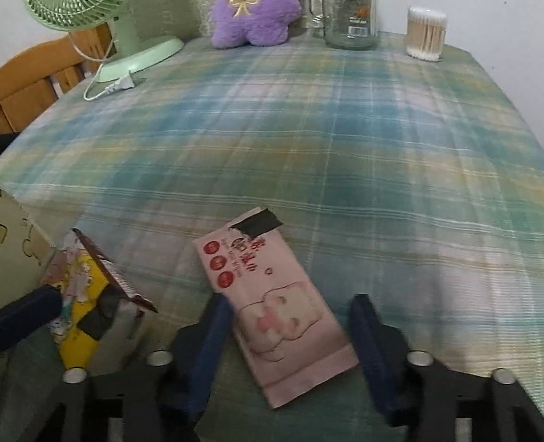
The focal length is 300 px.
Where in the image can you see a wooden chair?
(28, 89)

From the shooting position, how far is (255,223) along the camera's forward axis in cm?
15.4

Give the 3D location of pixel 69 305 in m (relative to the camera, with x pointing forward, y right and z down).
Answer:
(0.110, -0.094, 0.038)

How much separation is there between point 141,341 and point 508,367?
17.2 cm

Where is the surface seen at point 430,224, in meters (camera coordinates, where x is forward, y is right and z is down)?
(0.147, 0.087, 0.002)

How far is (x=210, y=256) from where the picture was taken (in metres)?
0.14

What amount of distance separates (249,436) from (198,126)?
0.23 m

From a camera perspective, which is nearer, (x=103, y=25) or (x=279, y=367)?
(x=279, y=367)

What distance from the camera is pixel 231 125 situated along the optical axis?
0.23 meters

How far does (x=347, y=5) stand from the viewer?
302 mm

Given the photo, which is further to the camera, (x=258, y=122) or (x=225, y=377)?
(x=258, y=122)

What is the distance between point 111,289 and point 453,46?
0.57m

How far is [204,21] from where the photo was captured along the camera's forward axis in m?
0.47

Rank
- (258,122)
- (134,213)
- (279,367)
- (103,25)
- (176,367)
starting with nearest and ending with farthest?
(176,367)
(279,367)
(134,213)
(258,122)
(103,25)

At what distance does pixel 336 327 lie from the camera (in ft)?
0.37

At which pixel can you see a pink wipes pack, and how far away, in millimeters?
(277, 306), 122 millimeters

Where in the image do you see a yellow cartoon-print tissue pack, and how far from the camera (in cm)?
[82, 306], 10.7 cm

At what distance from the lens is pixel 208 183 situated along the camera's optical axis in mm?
189

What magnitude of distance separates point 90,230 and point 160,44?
1.338ft

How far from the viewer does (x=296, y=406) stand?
0.325ft
